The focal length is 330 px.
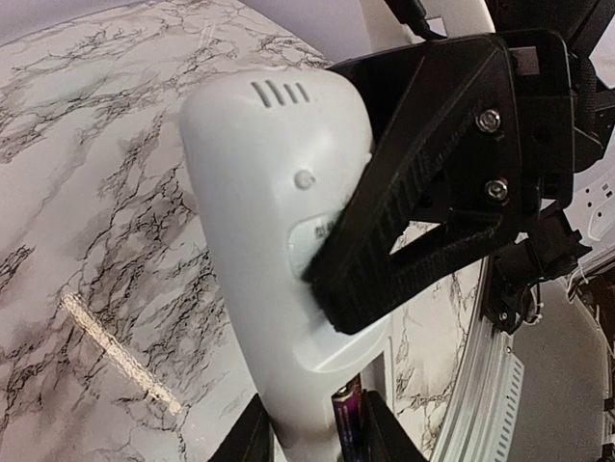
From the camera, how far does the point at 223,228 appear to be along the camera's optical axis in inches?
2.28

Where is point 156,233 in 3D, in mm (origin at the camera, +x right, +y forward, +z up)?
(-124, 249, -2)

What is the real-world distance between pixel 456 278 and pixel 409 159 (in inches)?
14.71

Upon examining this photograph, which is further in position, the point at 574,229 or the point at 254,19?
the point at 254,19

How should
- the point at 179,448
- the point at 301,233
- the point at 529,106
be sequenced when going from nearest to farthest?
the point at 301,233, the point at 529,106, the point at 179,448

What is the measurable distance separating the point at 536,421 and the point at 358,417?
0.44 metres

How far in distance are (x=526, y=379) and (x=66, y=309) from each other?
529mm

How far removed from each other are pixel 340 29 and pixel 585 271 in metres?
0.73

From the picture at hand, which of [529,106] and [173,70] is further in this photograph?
[173,70]

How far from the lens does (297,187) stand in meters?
0.06

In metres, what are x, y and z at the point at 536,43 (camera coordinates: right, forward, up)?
(0.071, 0.072, 0.059)

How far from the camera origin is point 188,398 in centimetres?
19.6

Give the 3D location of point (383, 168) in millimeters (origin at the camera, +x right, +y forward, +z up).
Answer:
(15, 63, 13)

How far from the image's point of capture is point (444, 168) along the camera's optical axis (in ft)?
0.29

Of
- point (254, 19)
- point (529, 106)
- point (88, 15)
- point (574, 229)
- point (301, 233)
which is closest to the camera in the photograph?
point (301, 233)

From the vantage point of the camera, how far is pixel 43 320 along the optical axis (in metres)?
0.17

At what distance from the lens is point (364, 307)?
0.06 meters

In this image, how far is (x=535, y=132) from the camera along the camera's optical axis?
82mm

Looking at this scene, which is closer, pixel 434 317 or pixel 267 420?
pixel 267 420

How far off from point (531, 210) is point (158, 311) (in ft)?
0.77

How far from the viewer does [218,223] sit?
0.06m

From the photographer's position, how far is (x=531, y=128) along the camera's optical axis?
3.23 inches

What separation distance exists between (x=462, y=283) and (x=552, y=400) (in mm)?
264
